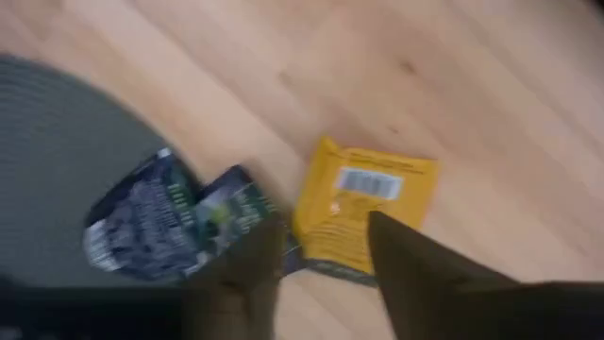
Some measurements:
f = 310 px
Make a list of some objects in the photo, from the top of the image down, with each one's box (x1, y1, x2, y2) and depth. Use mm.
- gray round placemat: [0, 55, 164, 287], 177 mm
- yellow packet: [294, 137, 438, 284], 154 mm
- dark blue packet: [83, 148, 201, 280], 163 mm
- dark green packet: [188, 165, 306, 275], 161 mm

